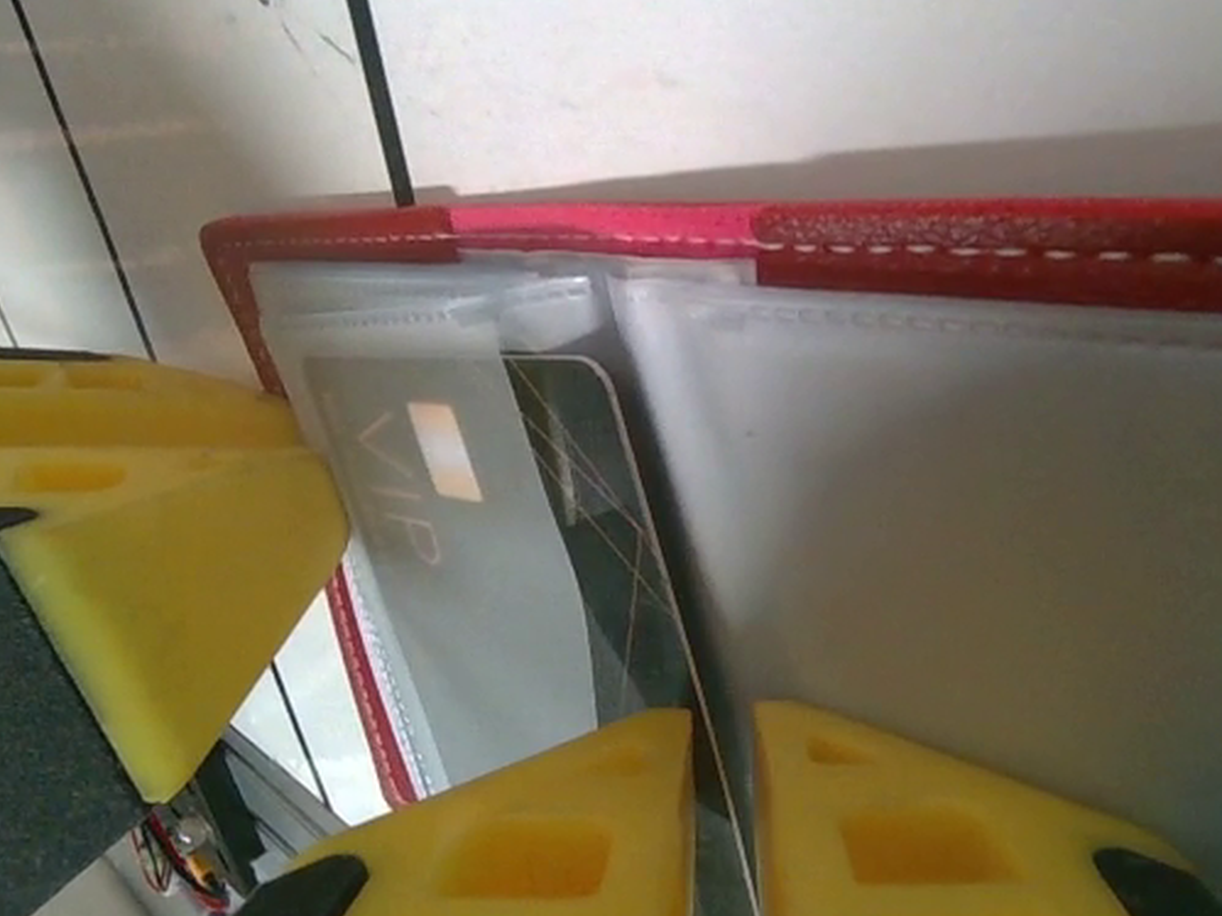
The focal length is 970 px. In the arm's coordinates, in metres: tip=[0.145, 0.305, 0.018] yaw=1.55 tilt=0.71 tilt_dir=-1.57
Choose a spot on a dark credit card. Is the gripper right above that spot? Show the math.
Dark credit card: at (608, 510)
Spot straight below the gripper: (743, 740)
Gap right in the picture: about -0.014 m
Gap up in the picture: about 0.023 m
Picture right, in the arm's axes = (cos(yaw), sin(yaw)) = (cos(1.55), sin(1.55)) = (0.021, 1.000)
Picture up, in the arm's axes = (-sin(yaw), cos(yaw)) = (-1.000, 0.021)
Move = gap right * picture right + gap up * picture up = -0.014 * (0.021, 1.000) + 0.023 * (-1.000, 0.021) = (-0.023, -0.014) m
Goal = tip + move = (0.145, 0.305) + (-0.023, -0.014) = (0.122, 0.291) m
Distance to move = sqrt((-0.023)^2 + (-0.014)^2) = 0.027 m
Lined up (within 0.02 m)? 0.027 >= 0.02, so no
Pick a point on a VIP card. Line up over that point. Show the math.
VIP card: at (424, 464)
Spot straight below the gripper: (743, 740)
Gap right in the picture: about -0.044 m
Gap up in the picture: about 0.016 m
Picture right, in the arm's axes = (cos(yaw), sin(yaw)) = (cos(1.55), sin(1.55)) = (0.021, 1.000)
Picture up, in the arm's axes = (-sin(yaw), cos(yaw)) = (-1.000, 0.021)
Move = gap right * picture right + gap up * picture up = -0.044 * (0.021, 1.000) + 0.016 * (-1.000, 0.021) = (-0.017, -0.044) m
Goal = tip + move = (0.145, 0.305) + (-0.017, -0.044) = (0.128, 0.261) m
Distance to move = sqrt((-0.017)^2 + (-0.044)^2) = 0.047 m
Lined up to begin with (within 0.02 m)? 0.047 >= 0.02, so no
